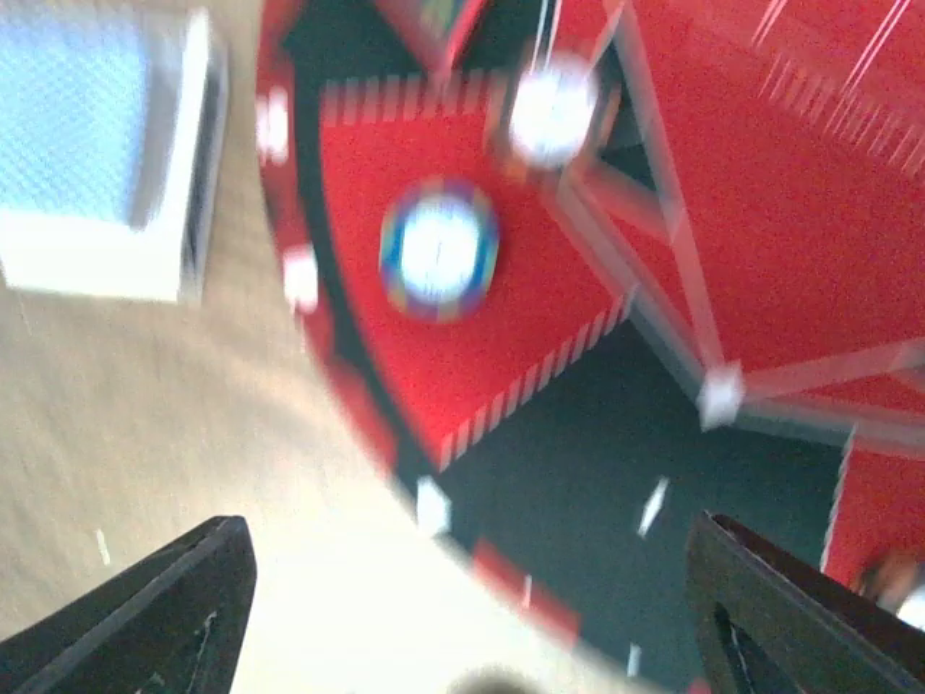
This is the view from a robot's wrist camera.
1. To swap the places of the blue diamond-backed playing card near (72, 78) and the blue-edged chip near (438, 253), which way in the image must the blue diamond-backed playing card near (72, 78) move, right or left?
Right.
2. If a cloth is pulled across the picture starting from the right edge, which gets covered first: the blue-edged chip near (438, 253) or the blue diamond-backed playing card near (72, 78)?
The blue-edged chip.
